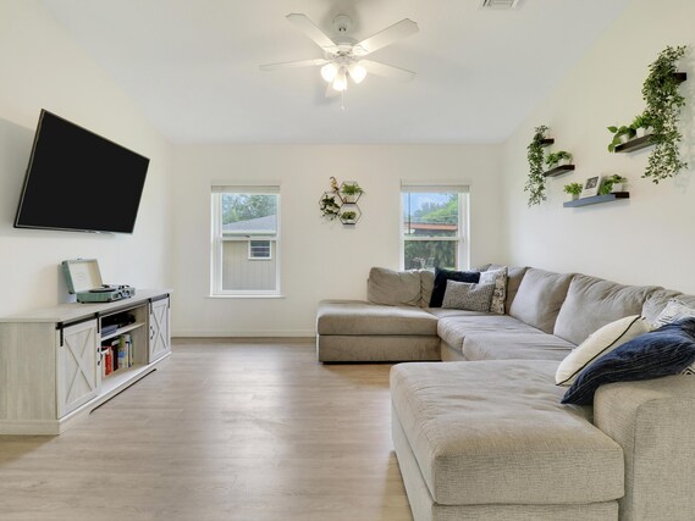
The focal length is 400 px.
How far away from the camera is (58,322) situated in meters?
2.25

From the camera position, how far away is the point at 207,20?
2875mm

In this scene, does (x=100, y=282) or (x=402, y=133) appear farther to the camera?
(x=402, y=133)

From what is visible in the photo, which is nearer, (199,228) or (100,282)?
(100,282)

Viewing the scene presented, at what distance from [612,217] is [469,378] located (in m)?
2.03

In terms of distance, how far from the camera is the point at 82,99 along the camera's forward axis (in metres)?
3.09

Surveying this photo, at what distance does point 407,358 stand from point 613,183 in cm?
222

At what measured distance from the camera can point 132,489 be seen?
176 cm

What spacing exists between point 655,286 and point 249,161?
4138 millimetres

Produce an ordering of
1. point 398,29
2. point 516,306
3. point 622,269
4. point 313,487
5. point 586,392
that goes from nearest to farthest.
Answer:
point 586,392, point 313,487, point 398,29, point 622,269, point 516,306

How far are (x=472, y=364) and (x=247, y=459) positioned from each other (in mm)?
1281

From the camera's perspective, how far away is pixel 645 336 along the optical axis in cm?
156

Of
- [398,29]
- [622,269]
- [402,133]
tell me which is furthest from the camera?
[402,133]

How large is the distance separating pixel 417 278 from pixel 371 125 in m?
1.83

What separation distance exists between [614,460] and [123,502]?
6.26 ft

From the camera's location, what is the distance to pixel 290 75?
11.7 feet

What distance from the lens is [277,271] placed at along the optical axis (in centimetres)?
496

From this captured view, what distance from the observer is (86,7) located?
8.97ft

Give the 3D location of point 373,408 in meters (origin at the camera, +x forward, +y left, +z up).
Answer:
(2.75, -0.17, -1.02)

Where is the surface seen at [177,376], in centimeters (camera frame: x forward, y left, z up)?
(338, 148, -101)

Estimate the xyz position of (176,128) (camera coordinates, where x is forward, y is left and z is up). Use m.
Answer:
(4.41, 1.95, 1.50)

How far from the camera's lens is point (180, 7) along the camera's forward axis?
9.04 ft

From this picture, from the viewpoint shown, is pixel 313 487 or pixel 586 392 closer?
pixel 586 392
